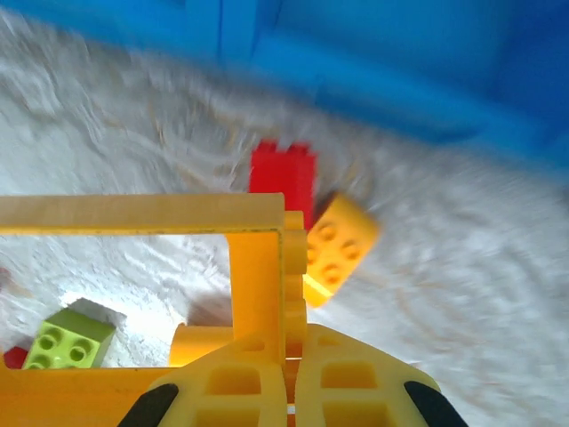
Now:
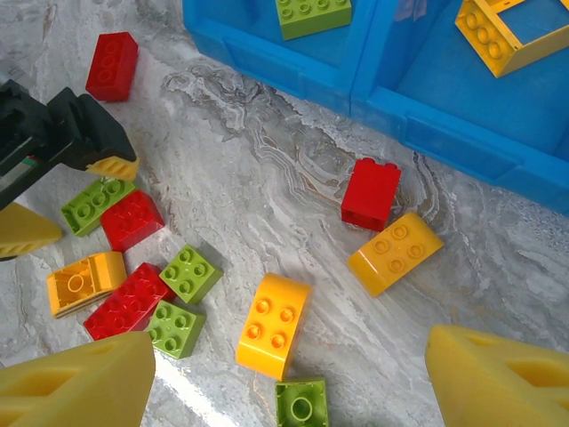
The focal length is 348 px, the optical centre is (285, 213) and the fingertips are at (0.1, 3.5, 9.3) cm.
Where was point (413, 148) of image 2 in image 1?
[326, 108]
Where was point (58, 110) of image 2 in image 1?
out of view
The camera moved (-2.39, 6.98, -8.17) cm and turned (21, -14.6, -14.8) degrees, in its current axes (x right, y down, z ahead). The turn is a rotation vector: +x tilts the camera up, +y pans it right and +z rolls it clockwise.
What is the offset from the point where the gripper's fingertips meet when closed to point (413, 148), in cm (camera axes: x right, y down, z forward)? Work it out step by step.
Same point in image 1: (326, 108)
Lens distortion: small
Without the rotation = (326, 108) rotated by (-21, 14.6, 14.8) degrees = (428, 261)
Disparity in y = 261 − 148 = 113 px
Pixels from centre = 261 − 213 = 48 px
Depth = (focal length × move down − pixels from centre × move ahead) ÷ disparity = (348 × 6.98 − 48 × (-8.17)) ÷ 113 = (2429.04 − (-392.16)) ÷ 113 = 2821.2 ÷ 113 = 25.0 cm
Right of the camera ≈ 9.3 cm
Down from the camera ≈ -4.8 cm
Offset = (right, down, depth) − fingertips = (9.3, -4.8, 25.0) − (0.1, 3.5, 9.3) = (9.2, -8.3, 15.7) cm
Would closing now pinch that exact spot? no
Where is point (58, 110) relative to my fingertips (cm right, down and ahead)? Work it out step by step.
Same point in image 1: out of view, so can't triangulate
Depth ≈ 21.8 cm
Right of the camera ≈ -14.4 cm
Down from the camera ≈ -6.5 cm
Offset = (right, down, depth) − fingertips = (-14.4, -6.5, 21.8) − (0.1, 3.5, 9.3) = (-14.5, -10.0, 12.5) cm
Would closing now pinch that exact spot? no
